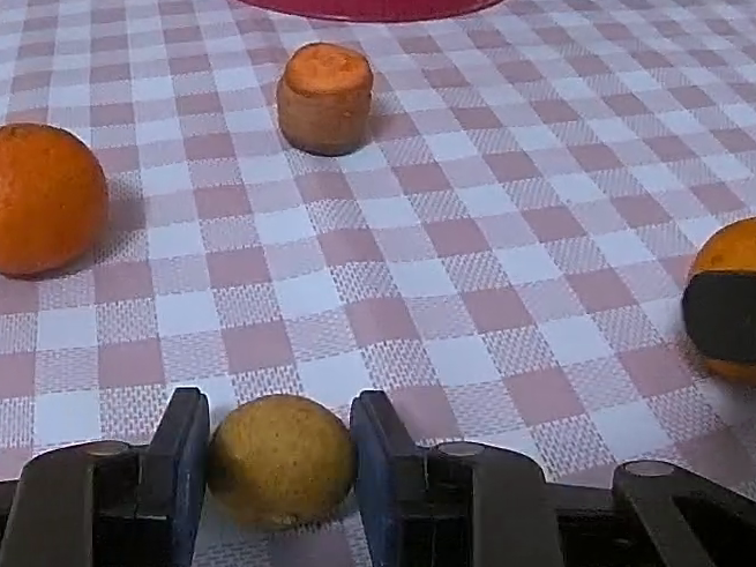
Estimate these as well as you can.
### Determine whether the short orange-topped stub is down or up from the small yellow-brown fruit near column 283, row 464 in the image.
up

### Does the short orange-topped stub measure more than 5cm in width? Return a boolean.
false

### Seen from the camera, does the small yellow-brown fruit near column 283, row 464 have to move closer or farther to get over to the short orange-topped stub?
farther

